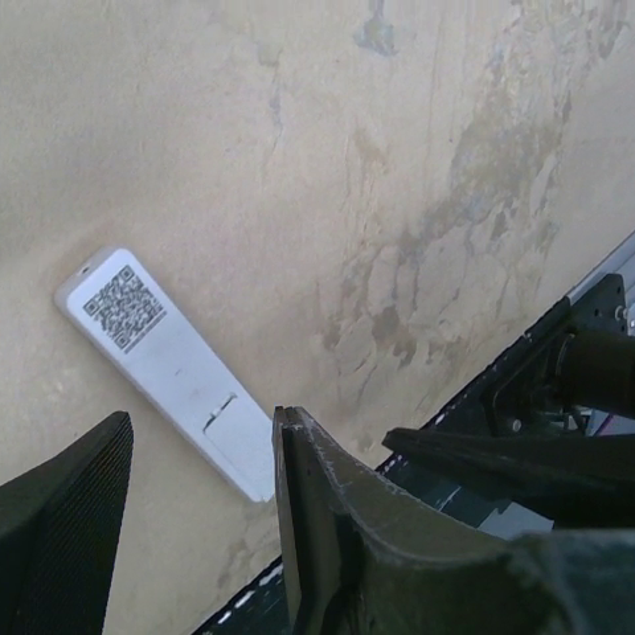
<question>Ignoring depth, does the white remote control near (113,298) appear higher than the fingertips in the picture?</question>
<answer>Yes</answer>
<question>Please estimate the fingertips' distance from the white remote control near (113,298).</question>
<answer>Approximately 4 in</answer>
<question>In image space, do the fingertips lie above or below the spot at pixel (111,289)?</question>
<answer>Below</answer>
